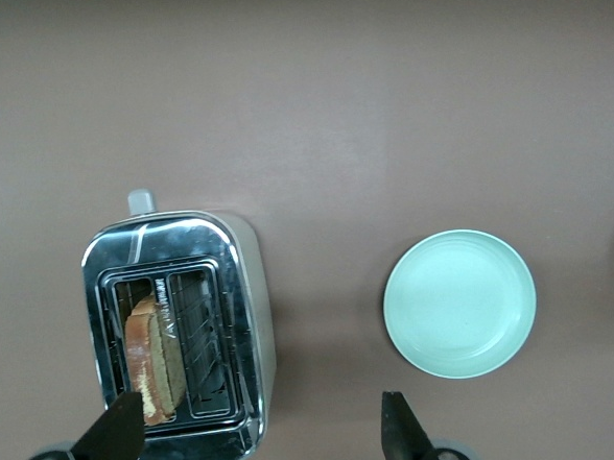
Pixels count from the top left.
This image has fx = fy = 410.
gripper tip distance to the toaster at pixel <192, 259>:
9 inches
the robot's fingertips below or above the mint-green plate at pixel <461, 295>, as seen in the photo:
below
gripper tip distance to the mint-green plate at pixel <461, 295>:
18 inches
